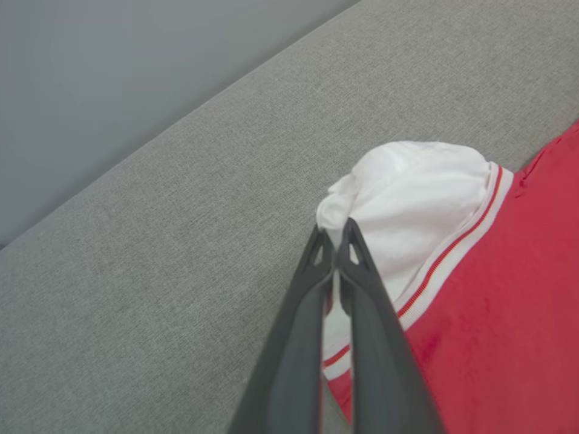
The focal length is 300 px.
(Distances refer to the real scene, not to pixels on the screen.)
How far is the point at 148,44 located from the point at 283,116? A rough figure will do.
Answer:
The point at 148,44 and the point at 283,116 are 26 cm apart.
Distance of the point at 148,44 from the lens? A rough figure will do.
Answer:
Along the camera's viewing axis, the point at 148,44 is 38 cm out.
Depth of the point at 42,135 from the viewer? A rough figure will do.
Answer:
The distance from the camera to the point at 42,135 comes out to 41 cm.
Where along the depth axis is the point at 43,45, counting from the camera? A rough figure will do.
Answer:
The estimated depth of the point at 43,45 from the camera is 33 cm.
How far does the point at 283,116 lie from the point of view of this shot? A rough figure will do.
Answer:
Seen from the camera, the point at 283,116 lies at a depth of 24 cm.
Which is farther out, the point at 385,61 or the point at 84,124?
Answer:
When the point at 385,61 and the point at 84,124 are compared by camera distance, the farther is the point at 84,124.
